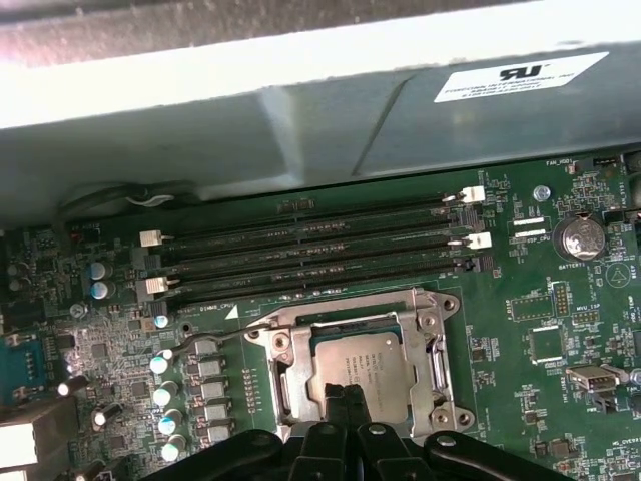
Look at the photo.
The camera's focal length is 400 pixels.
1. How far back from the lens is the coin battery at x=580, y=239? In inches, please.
7 in, roughly.
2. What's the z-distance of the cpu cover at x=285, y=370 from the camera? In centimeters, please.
Somewhere near 19 cm.
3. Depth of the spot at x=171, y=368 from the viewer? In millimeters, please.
Roughly 188 mm.
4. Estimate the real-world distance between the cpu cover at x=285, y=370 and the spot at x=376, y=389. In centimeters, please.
Just about 4 cm.
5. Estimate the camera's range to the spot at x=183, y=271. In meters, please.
Around 0.19 m.
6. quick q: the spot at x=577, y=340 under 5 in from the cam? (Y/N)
N
